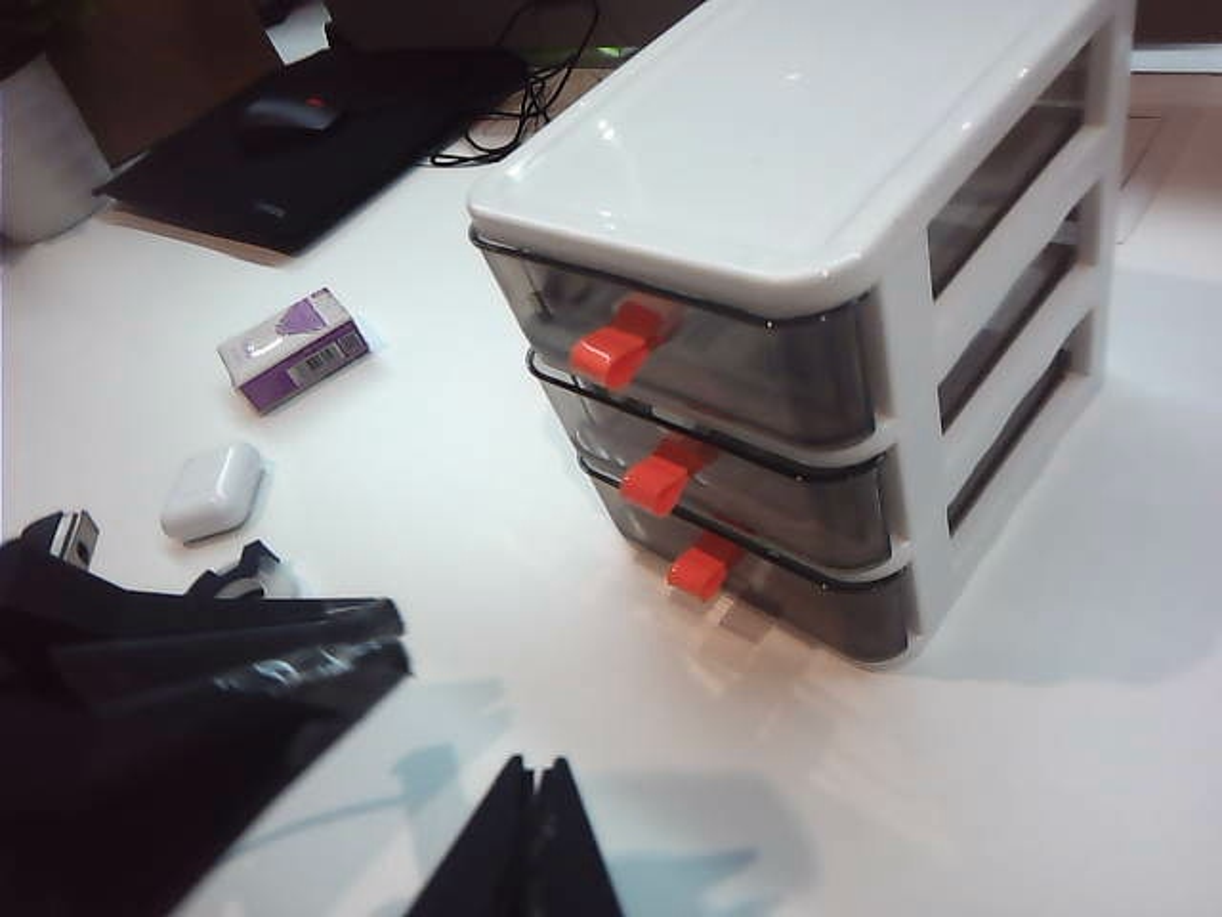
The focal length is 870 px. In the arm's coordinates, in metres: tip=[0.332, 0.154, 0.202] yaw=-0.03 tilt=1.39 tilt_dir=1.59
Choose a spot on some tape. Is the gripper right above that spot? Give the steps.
Tape: at (245, 568)
Spot straight below the gripper: below the picture
Gap right in the picture ≈ -0.212 m
Gap up in the picture ≈ 0.204 m
Picture right, in the arm's axes = (cos(yaw), sin(yaw)) = (cos(-0.03), sin(-0.03)) = (1.000, -0.030)
Picture up, in the arm's axes = (-sin(yaw), cos(yaw)) = (0.030, 1.000)
Move = gap right * picture right + gap up * picture up = -0.212 * (1.000, -0.030) + 0.204 * (0.030, 1.000) = (-0.206, 0.210) m
Target = tip + move = (0.332, 0.154) + (-0.206, 0.210) = (0.126, 0.364) m
Length of the move = sqrt((-0.206)^2 + 0.210^2) = 0.294 m
Lined up (within 0.02 m)? 0.294 >= 0.02, so no
